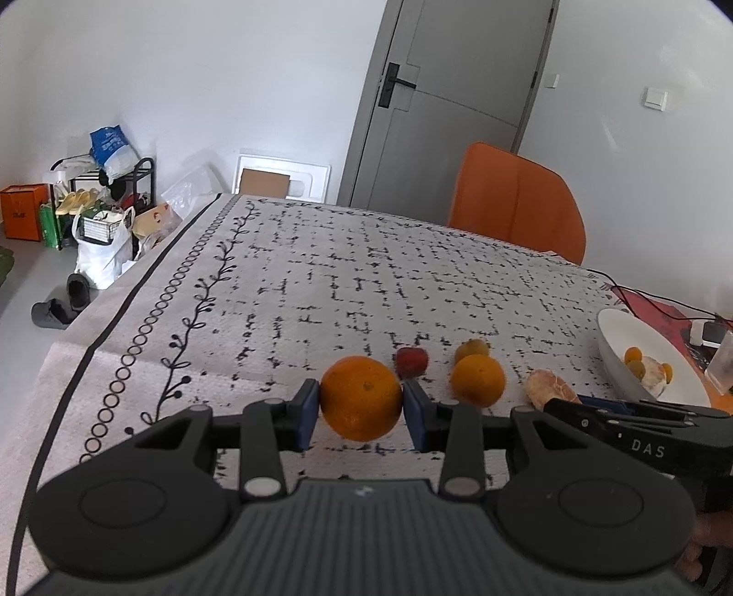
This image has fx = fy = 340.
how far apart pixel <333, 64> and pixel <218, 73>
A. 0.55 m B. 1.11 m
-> A
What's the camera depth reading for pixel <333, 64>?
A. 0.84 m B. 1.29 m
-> B
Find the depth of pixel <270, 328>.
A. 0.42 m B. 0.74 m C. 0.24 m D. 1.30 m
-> C
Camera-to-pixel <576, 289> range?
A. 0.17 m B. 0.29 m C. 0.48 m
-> C
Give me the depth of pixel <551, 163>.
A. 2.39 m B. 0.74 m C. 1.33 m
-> C
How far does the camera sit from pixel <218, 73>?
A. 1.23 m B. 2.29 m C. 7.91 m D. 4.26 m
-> A
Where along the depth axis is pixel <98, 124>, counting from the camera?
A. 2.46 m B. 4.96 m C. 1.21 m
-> C
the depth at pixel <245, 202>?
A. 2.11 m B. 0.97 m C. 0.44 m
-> C
